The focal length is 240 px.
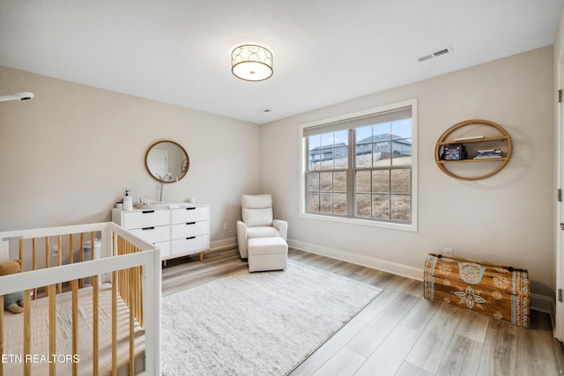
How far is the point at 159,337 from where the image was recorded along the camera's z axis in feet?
3.94

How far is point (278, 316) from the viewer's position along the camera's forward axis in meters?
2.16

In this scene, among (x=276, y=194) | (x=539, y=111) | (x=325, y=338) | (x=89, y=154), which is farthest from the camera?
(x=276, y=194)

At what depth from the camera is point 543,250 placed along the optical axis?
7.27ft

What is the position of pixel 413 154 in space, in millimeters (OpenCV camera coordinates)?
(1618, -411, 2975)

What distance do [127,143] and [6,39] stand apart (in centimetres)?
146

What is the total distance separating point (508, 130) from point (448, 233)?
1187mm

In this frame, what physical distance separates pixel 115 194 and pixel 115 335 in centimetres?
271

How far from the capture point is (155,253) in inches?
48.3

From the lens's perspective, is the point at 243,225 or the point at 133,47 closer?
the point at 133,47

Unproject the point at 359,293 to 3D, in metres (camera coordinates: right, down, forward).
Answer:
(0.84, 1.13, 2.60)

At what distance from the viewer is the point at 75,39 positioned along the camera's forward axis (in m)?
2.06

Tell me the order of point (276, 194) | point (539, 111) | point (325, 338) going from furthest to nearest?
point (276, 194) → point (539, 111) → point (325, 338)

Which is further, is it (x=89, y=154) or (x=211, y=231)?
(x=211, y=231)

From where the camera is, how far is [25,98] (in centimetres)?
153

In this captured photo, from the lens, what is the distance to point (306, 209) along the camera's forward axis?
4.28 meters

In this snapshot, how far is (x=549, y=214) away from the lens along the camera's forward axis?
2.19m

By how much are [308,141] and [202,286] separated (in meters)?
2.83

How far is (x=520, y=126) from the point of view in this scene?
2.31 m

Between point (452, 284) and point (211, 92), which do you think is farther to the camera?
point (211, 92)

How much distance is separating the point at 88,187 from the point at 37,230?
1.51m

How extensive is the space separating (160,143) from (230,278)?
88.9 inches

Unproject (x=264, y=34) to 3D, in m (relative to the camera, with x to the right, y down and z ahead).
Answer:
(-0.14, -1.27, 2.01)
